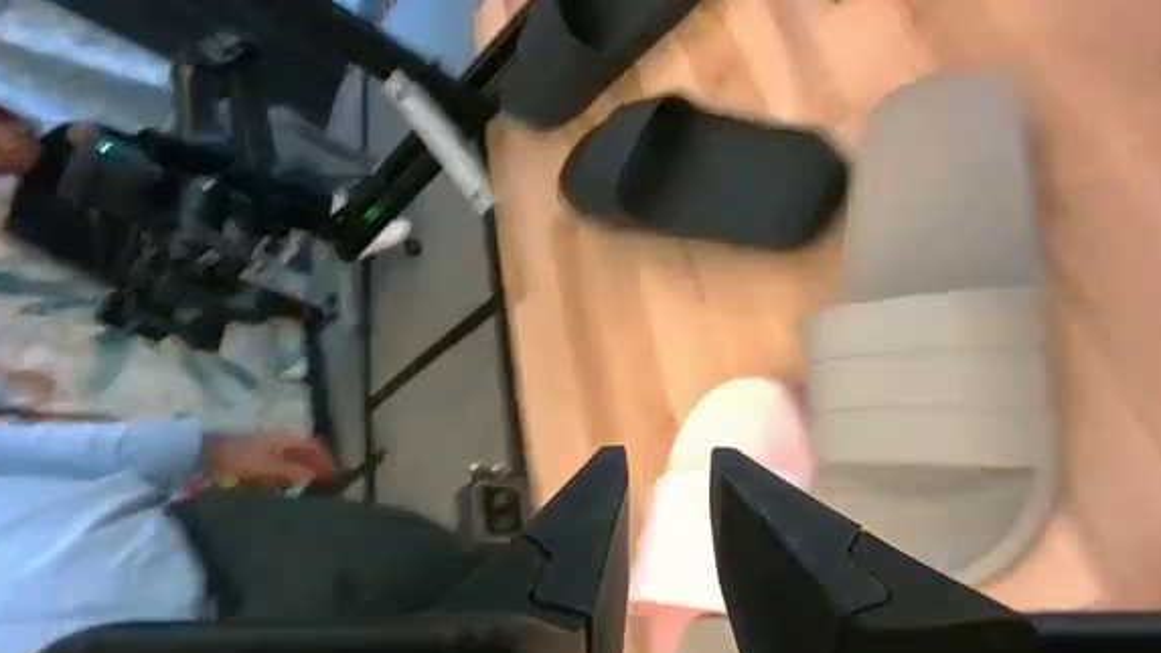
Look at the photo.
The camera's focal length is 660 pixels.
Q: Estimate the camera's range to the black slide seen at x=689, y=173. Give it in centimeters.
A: 43.9 cm from the camera.
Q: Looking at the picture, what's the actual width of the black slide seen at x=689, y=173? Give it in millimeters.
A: Close to 83 mm.
